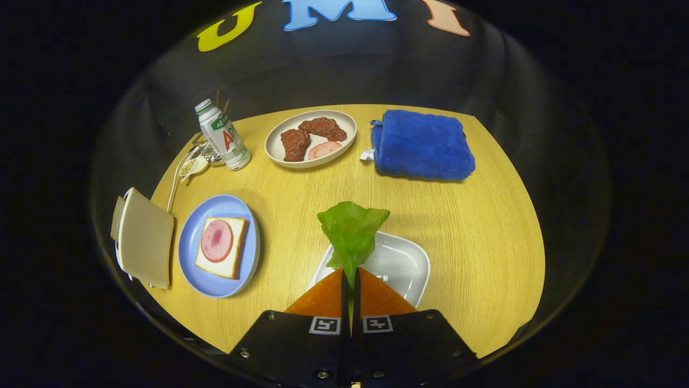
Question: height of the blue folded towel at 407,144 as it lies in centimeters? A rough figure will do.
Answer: ~7cm

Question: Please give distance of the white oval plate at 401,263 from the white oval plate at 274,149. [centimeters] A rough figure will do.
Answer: ~36cm

